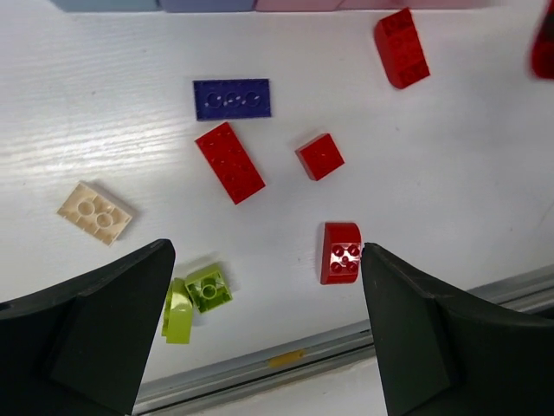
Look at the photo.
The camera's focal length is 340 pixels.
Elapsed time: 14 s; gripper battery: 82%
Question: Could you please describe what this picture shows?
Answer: Several colourful toy building bricks are scattered on a white surface, with two black gripper fingers reaching in from the bottom of the view.

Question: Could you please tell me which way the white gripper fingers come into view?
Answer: The gripper fingers are actually black, and they come in from the bottom left and bottom right.

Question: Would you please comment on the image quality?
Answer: Slightly soft, with glare on the left

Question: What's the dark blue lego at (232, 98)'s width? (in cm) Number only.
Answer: 3.2

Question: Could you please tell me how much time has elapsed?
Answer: The elapsed time is 14 seconds.

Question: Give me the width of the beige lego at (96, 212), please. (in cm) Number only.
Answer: 3.0

